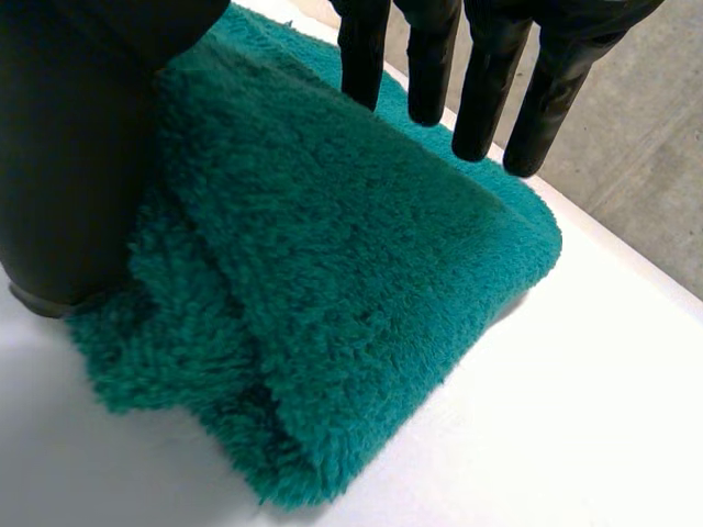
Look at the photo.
depth from camera for pixel (567, 170)
62.5 centimetres

Estimate the camera's range to pixel (683, 287).
54.9 centimetres

Guess how far pixel (681, 257) is from the lens.
54.8 centimetres

How far is pixel (698, 160) to pixel (662, 199)?
5.6 centimetres

Estimate depth: pixel (583, 202).
61.5 centimetres

